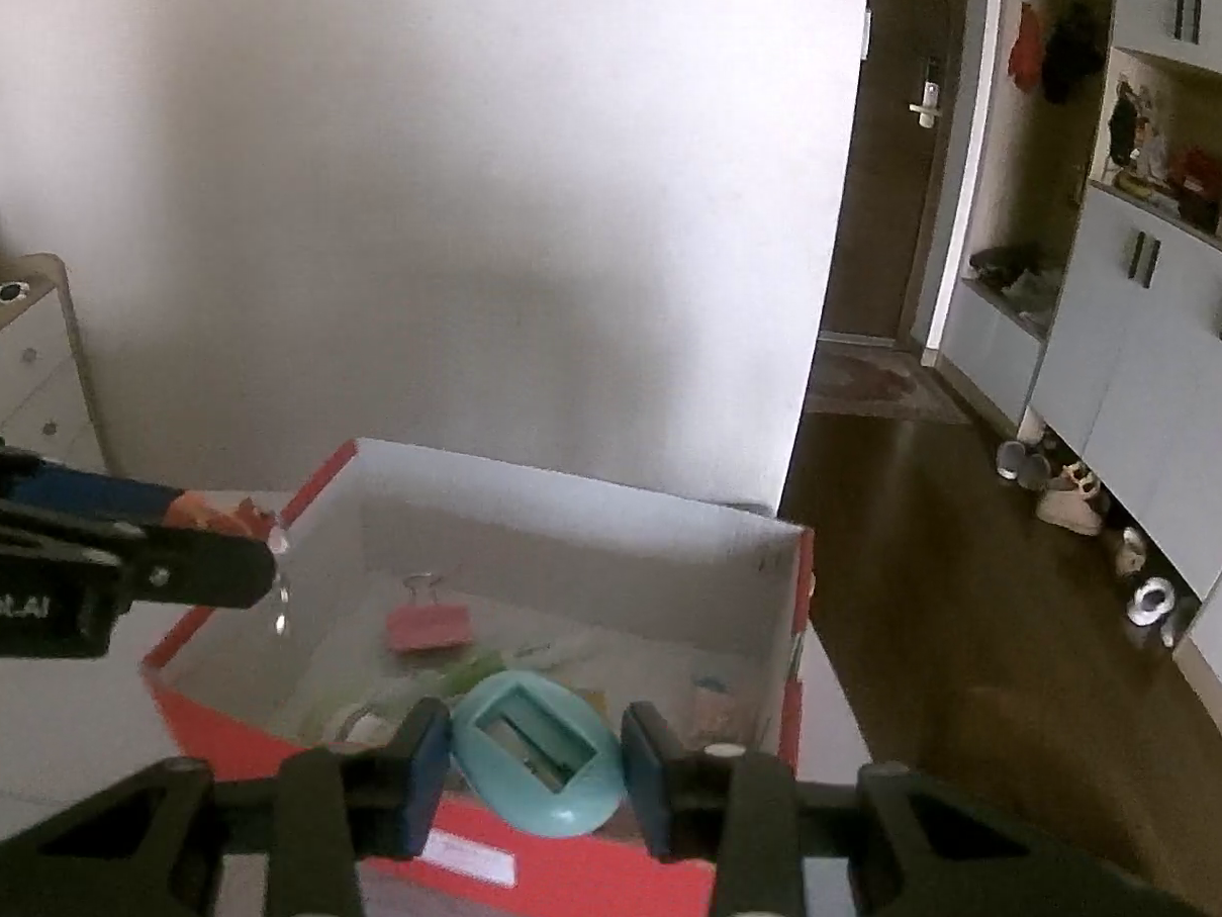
As the camera sees it, how much left or right, up or down, and forward or back does the box located at (658,593) need to travel to get to the light blue oval case located at (535,748)? A rough figure will do.
Answer:
left 7 cm; down 1 cm; back 29 cm
Check this for me: is the light blue oval case located at (535,748) narrower than 2 cm?
Answer:
no
